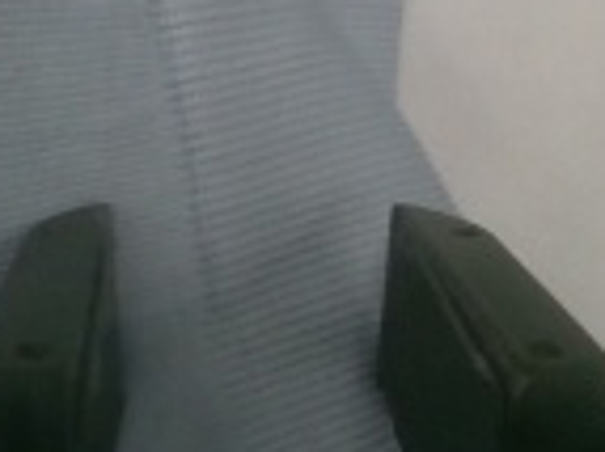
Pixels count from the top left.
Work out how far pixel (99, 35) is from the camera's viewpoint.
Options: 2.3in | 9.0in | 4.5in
4.5in
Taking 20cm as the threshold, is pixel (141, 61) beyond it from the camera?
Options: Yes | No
No
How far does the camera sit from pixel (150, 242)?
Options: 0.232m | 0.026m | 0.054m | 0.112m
0.112m
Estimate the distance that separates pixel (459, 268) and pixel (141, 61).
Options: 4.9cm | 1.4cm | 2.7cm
4.9cm
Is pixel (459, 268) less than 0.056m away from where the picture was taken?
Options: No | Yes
No
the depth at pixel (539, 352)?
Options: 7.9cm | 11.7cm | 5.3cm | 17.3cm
7.9cm
